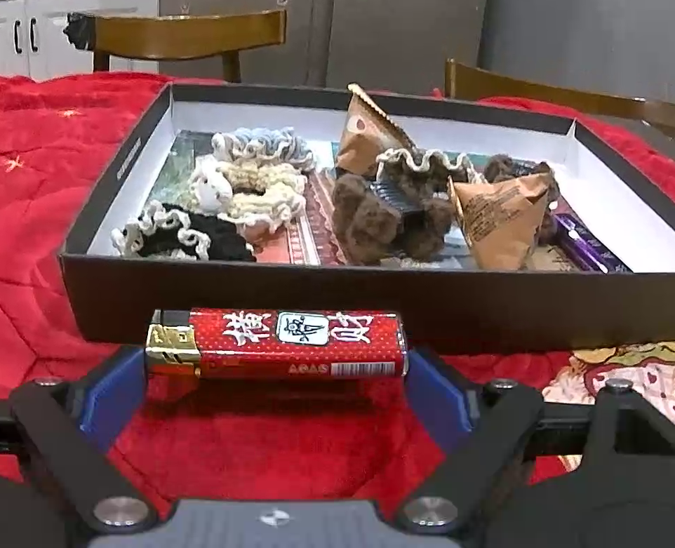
Compute the depth of point column 159, row 276 in camera coordinates. (Unit: centimeters) Roughly is fine. Answer in a sentence.
Answer:
Seen from the camera, point column 159, row 276 lies at a depth of 17 centimetres.
Compute the depth of point column 61, row 40 in camera coordinates. (Unit: centimeters) Roughly is fine. Answer in a sentence.
Answer:
Seen from the camera, point column 61, row 40 lies at a depth of 143 centimetres.
Compute the depth of point column 602, row 463 in camera coordinates. (Unit: centimeters) Roughly is fine. Answer in a sentence.
Answer:
Seen from the camera, point column 602, row 463 lies at a depth of 7 centimetres.
Compute the depth of point column 31, row 55 in camera coordinates. (Unit: centimeters) Roughly is fine. Answer in a sentence.
Answer:
Seen from the camera, point column 31, row 55 lies at a depth of 143 centimetres.
Compute the depth of point column 526, row 65 in camera coordinates. (Unit: centimeters) Roughly is fine. Answer in a sentence.
Answer:
Seen from the camera, point column 526, row 65 lies at a depth of 137 centimetres.
Compute the depth of point column 671, row 243 in camera coordinates. (Unit: centimeters) Roughly is fine. Answer in a sentence.
Answer:
Seen from the camera, point column 671, row 243 lies at a depth of 28 centimetres.
need distance point column 61, row 40 to point column 671, row 243
(Unit: centimeters) Roughly is fine. Answer in a sentence.
Answer:
A straight line from point column 61, row 40 to point column 671, row 243 would be 177 centimetres long.
